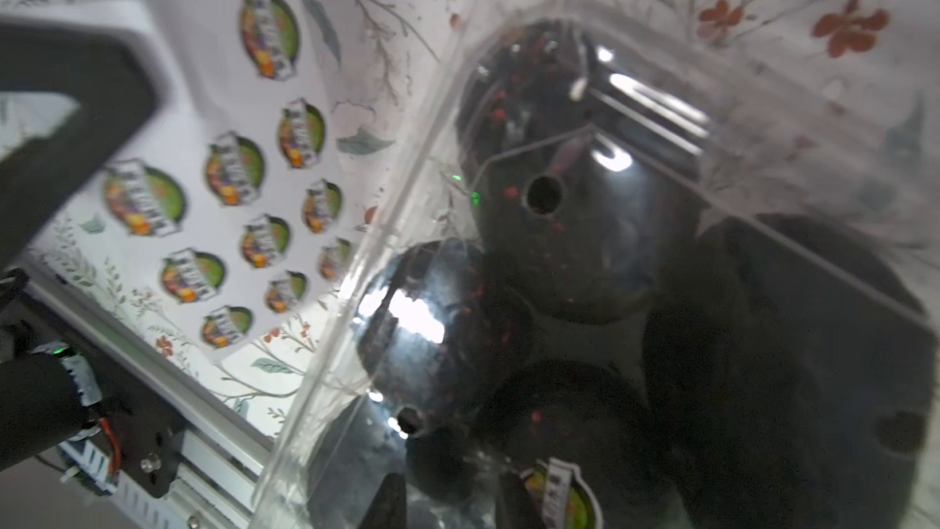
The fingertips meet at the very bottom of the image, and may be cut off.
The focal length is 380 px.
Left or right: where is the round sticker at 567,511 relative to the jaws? right
